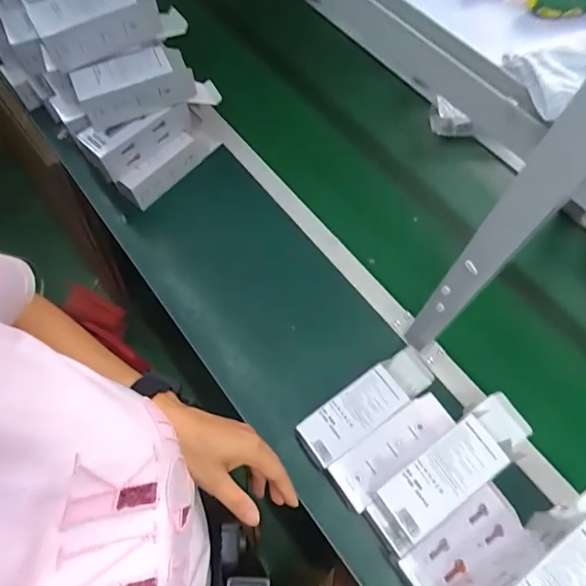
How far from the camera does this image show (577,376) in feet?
2.282

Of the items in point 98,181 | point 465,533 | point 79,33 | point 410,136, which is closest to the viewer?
point 465,533

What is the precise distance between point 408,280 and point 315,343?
0.433 metres

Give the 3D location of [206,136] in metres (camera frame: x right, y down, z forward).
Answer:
(-0.177, -0.319, 0.896)

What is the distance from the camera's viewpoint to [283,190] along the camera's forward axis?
2.998ft

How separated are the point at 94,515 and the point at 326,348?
0.569m

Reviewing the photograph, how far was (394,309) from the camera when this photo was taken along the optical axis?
79.2 cm

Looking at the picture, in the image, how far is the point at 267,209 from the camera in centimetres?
92.0

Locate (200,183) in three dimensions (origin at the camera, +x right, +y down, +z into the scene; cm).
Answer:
(-19.6, -23.2, 93.2)

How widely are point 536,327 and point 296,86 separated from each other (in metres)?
0.816

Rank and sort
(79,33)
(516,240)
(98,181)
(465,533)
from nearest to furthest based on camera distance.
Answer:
(516,240) → (465,533) → (79,33) → (98,181)

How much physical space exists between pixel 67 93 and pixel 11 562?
2.469ft

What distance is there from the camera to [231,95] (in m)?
1.166

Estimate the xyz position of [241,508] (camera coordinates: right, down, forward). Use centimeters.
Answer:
(-4.8, 20.1, 41.1)

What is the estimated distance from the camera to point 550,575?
1.462 ft

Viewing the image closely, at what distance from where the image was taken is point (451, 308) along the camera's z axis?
603 millimetres

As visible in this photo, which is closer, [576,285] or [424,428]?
[424,428]

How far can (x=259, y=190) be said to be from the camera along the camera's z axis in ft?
3.012

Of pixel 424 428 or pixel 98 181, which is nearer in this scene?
pixel 424 428

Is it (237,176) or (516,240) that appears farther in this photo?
(237,176)

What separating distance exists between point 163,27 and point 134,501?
74.8cm

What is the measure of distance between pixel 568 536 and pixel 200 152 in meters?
0.818

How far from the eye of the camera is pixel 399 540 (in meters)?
0.581
